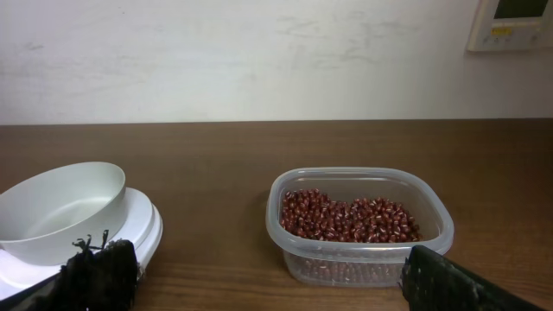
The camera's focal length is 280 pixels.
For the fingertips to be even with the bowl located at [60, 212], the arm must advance 7.2 inches.
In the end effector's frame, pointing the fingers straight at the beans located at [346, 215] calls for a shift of 2.9 inches to the right and 4.1 inches down.
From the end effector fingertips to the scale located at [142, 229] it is 9.8 inches.
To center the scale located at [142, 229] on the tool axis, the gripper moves 5.5 inches to the left and 4.8 inches down.
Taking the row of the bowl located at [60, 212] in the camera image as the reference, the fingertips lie below it.
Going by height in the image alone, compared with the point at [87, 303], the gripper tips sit higher.
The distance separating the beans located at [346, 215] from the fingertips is 8.2 inches.
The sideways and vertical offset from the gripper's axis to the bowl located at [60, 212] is 9.5 inches to the left and 4.6 inches down.
